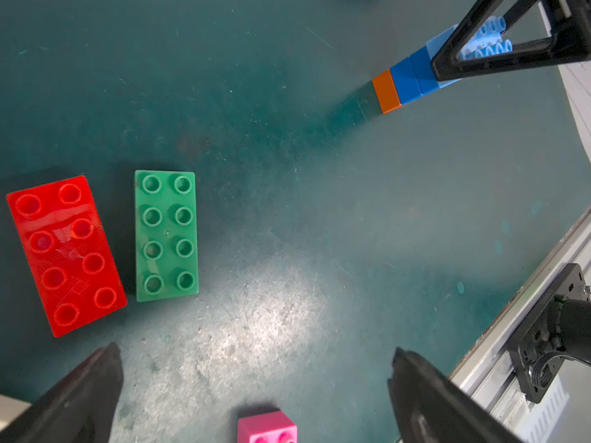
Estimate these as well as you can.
[request] If this photo were mirrored horizontally, would the pink square plastic brick @ 268,432 appear to the left or right of the green long plastic brick @ 164,189?
[reply] Left
[request] If this picture were projected onto a translucent screen, which side would the green long plastic brick @ 164,189 be on for someone watching from behind it: right or left?
[reply] Right
